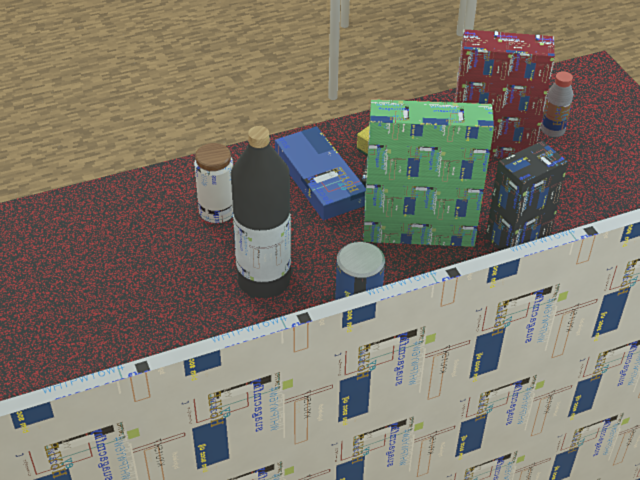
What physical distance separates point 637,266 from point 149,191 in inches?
34.13

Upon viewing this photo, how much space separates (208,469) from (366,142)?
2.524 ft

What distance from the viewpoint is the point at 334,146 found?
79.60 inches

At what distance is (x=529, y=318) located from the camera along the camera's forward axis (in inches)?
57.99

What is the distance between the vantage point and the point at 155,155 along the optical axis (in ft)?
10.252

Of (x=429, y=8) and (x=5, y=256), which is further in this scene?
(x=429, y=8)

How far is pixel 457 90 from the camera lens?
1.916 meters

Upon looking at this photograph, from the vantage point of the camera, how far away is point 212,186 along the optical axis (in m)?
1.809

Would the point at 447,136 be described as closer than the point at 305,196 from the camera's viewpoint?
Yes

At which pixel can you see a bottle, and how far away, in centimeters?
(558, 105), 199.5 centimeters

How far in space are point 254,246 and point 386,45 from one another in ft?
6.451

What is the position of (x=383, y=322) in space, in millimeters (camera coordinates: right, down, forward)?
(79, 102, 1349)

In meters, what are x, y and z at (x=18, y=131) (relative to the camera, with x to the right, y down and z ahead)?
(-0.882, -0.317, 3.192)

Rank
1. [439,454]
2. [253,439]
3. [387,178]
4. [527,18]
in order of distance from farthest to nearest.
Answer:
[527,18]
[387,178]
[439,454]
[253,439]

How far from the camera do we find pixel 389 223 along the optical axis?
1.815 m

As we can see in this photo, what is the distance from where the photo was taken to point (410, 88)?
11.005 ft

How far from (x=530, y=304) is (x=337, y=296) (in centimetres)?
36.8

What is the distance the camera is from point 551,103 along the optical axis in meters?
2.000

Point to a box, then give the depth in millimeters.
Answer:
(525, 196), 1732 millimeters
